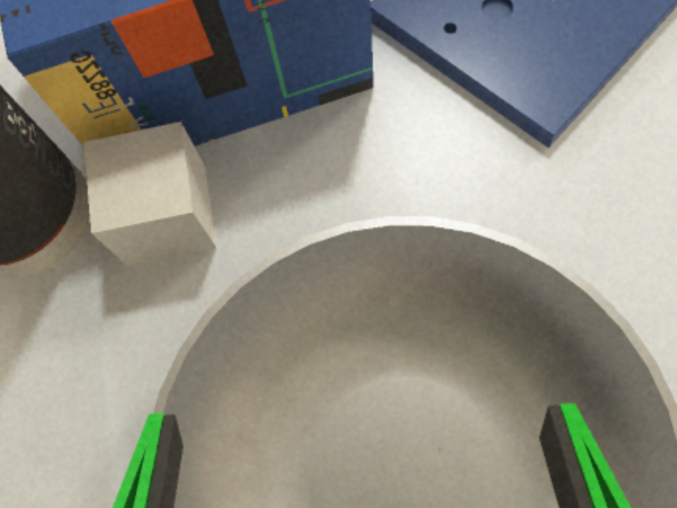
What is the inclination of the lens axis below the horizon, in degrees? 71
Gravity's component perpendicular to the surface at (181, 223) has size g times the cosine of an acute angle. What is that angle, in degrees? 89
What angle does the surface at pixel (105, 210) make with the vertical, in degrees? 90
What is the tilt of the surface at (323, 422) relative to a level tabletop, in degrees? 0
